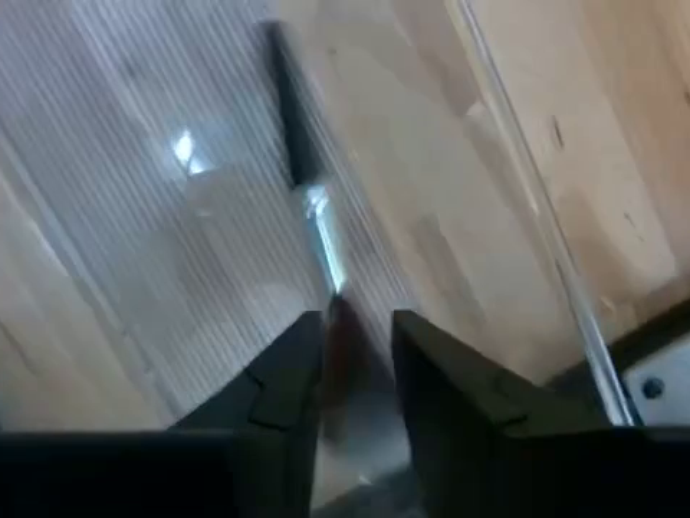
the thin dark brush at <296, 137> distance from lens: 19 centimetres
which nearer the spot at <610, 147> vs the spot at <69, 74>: the spot at <69, 74>
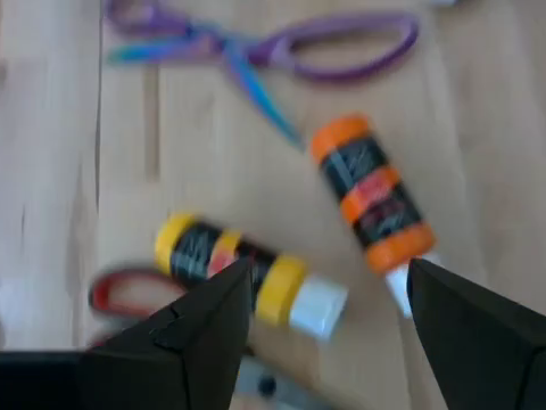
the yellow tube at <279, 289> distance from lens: 17 centimetres
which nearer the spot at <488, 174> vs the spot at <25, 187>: the spot at <488, 174>
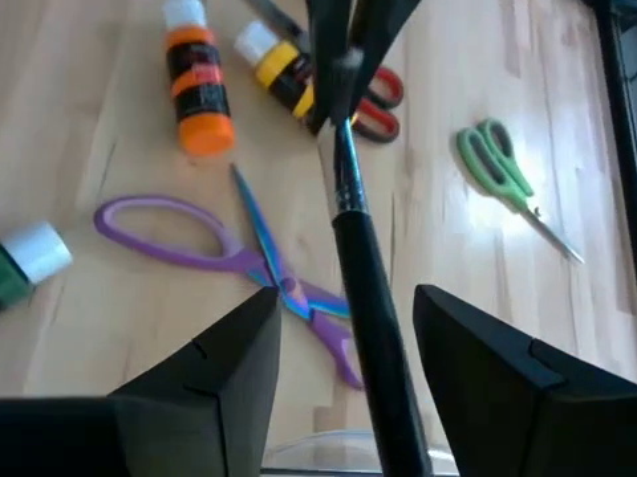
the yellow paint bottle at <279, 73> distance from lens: 30 centimetres
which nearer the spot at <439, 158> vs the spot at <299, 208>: the spot at <299, 208>
